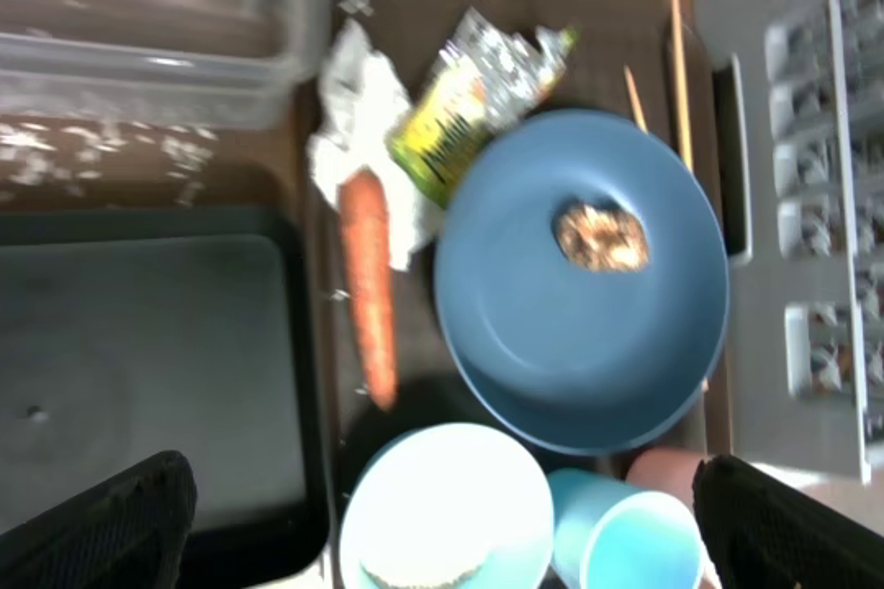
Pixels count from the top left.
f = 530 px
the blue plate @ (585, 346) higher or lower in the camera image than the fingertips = higher
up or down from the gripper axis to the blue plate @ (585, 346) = down
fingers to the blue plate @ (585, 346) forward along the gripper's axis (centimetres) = 24
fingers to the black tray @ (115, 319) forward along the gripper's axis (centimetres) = 17
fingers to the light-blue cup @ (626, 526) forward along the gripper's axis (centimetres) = 15
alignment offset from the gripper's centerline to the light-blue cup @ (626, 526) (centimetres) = right: 11 and down: 19
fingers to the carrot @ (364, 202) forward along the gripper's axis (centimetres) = 21
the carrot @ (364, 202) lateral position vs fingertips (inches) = left: 2
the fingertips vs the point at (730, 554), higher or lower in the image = higher
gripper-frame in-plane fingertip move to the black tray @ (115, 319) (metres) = left: 0.17 and down: 0.06
